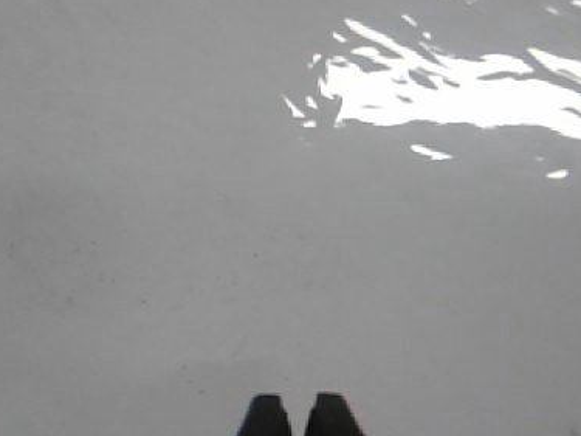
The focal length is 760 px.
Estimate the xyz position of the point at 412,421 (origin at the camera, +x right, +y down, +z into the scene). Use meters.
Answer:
(0.027, 0.045, 0.167)

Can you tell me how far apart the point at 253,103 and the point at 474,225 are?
2.30 inches

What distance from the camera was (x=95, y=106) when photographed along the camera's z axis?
0.179m

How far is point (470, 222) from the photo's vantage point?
6.85 inches

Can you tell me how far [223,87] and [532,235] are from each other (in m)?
0.079

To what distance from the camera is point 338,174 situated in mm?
176

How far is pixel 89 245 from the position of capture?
17.4cm

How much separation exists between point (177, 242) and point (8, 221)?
0.126ft

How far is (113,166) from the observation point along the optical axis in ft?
0.579

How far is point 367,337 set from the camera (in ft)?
0.556

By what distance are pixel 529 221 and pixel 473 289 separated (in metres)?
0.021

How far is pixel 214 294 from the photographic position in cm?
17.1

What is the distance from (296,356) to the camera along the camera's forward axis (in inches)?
6.66

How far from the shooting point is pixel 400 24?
183mm

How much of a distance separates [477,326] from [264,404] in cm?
7.7

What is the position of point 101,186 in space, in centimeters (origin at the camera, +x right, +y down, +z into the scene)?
(-4.3, -0.7, 17.6)

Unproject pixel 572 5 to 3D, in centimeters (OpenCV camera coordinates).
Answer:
(6.7, -5.1, 18.4)

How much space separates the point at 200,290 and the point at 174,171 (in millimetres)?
28
